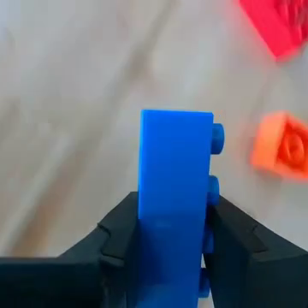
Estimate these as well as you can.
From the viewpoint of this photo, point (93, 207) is 14.4 centimeters away.
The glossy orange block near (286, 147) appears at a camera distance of 16.2 centimeters.
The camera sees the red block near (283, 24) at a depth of 17.1 centimeters.
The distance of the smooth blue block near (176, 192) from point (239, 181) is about 10.2 centimeters.
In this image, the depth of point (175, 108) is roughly 16.1 centimeters.
